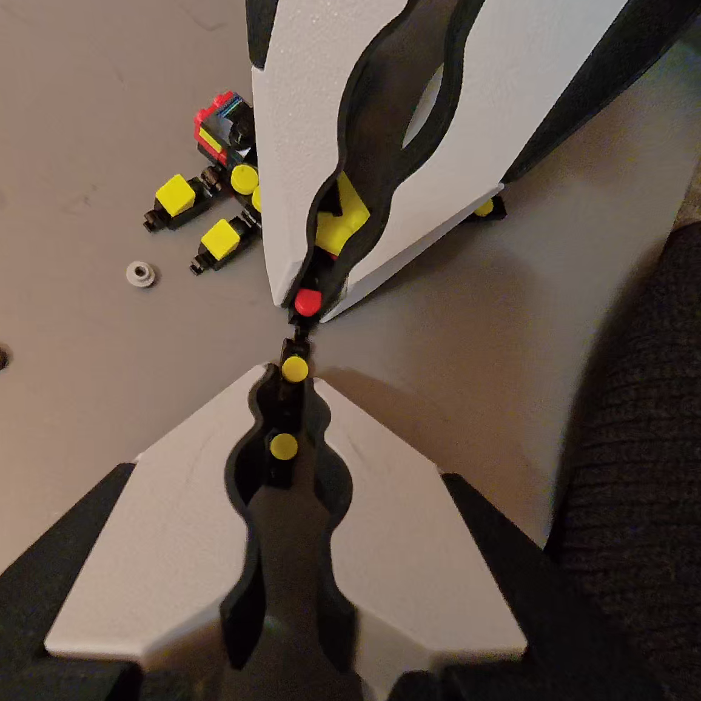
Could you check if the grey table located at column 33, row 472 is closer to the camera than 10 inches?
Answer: Yes.
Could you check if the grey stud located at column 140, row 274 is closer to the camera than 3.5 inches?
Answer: No.
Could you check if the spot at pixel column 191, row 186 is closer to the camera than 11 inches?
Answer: Yes.
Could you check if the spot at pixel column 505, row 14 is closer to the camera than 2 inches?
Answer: No.
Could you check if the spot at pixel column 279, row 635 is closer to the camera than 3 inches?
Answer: No.
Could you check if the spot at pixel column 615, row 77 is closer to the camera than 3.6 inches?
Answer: No.
